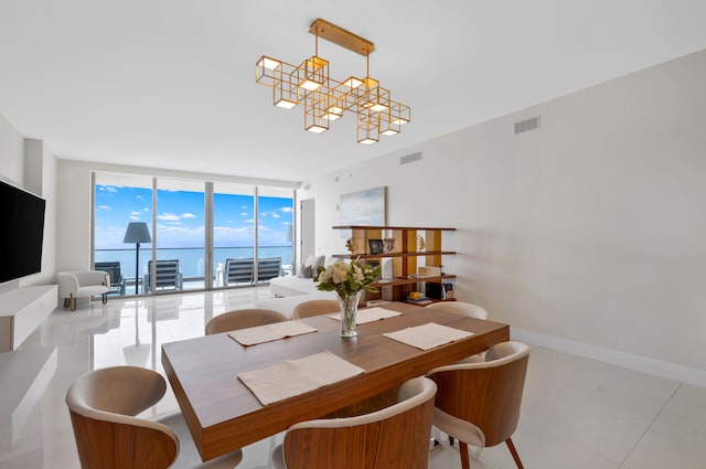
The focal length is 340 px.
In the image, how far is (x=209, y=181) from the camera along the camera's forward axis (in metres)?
7.86

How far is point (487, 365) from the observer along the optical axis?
56.6 inches

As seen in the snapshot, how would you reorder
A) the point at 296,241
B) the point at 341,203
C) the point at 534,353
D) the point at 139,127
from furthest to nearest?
the point at 296,241 > the point at 341,203 > the point at 139,127 > the point at 534,353

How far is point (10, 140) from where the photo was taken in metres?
4.50

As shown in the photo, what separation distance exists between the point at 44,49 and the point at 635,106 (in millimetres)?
5247

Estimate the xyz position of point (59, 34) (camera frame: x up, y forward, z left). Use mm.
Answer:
(1507, 2559, 2219)

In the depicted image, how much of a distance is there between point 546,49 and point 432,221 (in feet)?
9.34

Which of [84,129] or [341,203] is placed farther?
[341,203]

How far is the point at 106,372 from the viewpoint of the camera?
145 centimetres

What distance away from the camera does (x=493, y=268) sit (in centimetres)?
442

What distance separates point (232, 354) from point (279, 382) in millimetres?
432

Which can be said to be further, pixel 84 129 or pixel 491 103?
pixel 84 129

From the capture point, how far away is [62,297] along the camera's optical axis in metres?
5.81

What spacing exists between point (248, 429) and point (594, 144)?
4.08 metres

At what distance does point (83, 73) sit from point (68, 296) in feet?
14.1

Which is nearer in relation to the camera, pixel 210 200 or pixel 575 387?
pixel 575 387

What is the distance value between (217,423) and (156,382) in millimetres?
722

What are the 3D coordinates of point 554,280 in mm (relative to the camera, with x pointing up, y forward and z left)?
(-526, 3846, -2284)

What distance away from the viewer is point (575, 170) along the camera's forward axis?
3678 millimetres

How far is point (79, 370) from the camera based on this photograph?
3275mm

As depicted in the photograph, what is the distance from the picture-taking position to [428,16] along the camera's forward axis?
7.82ft

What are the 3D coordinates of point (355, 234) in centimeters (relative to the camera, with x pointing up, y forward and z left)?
(0, 383, -3)

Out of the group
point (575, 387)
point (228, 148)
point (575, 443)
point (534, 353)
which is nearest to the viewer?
point (575, 443)
